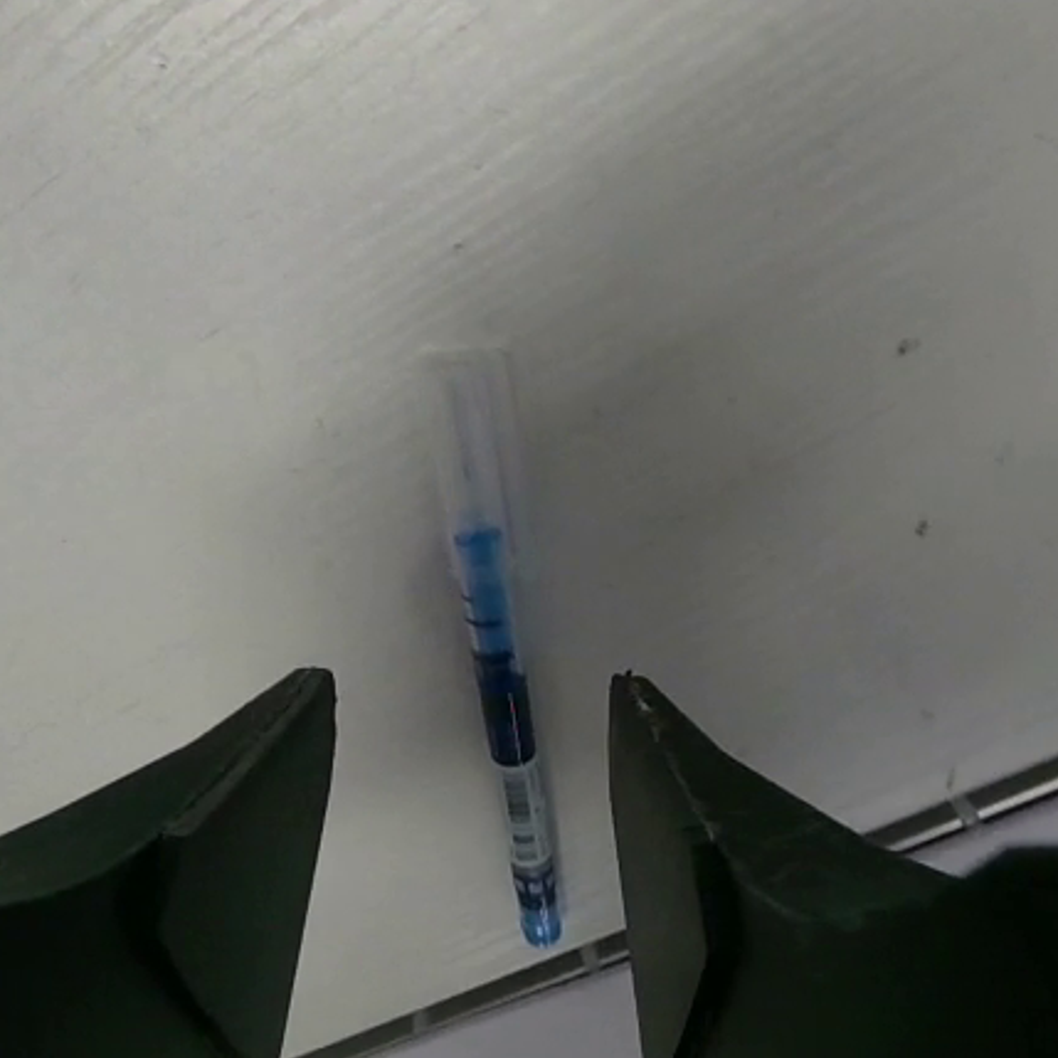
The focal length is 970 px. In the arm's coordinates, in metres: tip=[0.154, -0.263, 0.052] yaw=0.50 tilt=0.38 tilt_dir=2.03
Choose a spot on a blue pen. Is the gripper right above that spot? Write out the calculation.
Blue pen: at (474, 378)
Going straight down, the gripper lands at: (471, 586)
Error right in the image ≈ 0.001 m
Error up in the image ≈ 0.038 m
Image right, in the arm's axes = (cos(yaw), sin(yaw)) = (cos(0.50), sin(0.50)) = (0.878, 0.479)
Image up, in the arm's axes = (-sin(yaw), cos(yaw)) = (-0.479, 0.878)
Move = error right × image right + error up × image up = 0.001 × (0.878, 0.479) + 0.038 × (-0.479, 0.878) = (-0.017, 0.034) m
Goal = tip + move = (0.154, -0.263) + (-0.017, 0.034) = (0.137, -0.229) m
Length of the move = √((-0.017)² + 0.034²) = 0.038 m
Lined up (within 0.02 m)? 0.038 ≥ 0.02, so no
